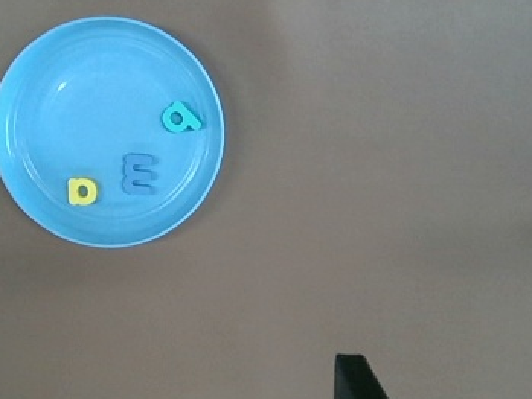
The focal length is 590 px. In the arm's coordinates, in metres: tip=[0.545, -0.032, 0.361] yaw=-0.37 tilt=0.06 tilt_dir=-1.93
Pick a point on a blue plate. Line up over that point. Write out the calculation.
Blue plate: pixel (108, 127)
Spot straight below the gripper: (188, 155)
Gap right in the image ≈ -0.068 m
Gap up in the image ≈ 0.026 m
Image right, in the arm's axes = (cos(yaw), sin(yaw)) = (cos(-0.37), sin(-0.37)) = (0.932, -0.362)
Image up, in the arm's axes = (-sin(yaw), cos(yaw)) = (0.362, 0.932)
Move = gap right × image right + gap up × image up = -0.068 × (0.932, -0.362) + 0.026 × (0.362, 0.932) = (-0.054, 0.049) m
Target = tip + move = (0.545, -0.032) + (-0.054, 0.049) = (0.491, 0.017) m
Distance to move = √((-0.054)² + 0.049²) = 0.073 m
Lined up already (within 0.02 m)? 0.073 ≥ 0.02, so no
